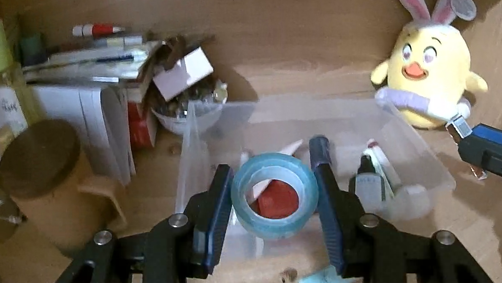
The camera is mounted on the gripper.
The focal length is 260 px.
<question>To turn away from the brown mug seen at <67, 192>, should the wrist camera pan right or left?</question>
<answer>right</answer>
<question>Taking the top-left corner as the origin, which would have the maximum y pixel coordinate, the yellow plush chick seen at <426, 75> or the brown mug seen at <67, 192>?</question>
<answer>the brown mug</answer>
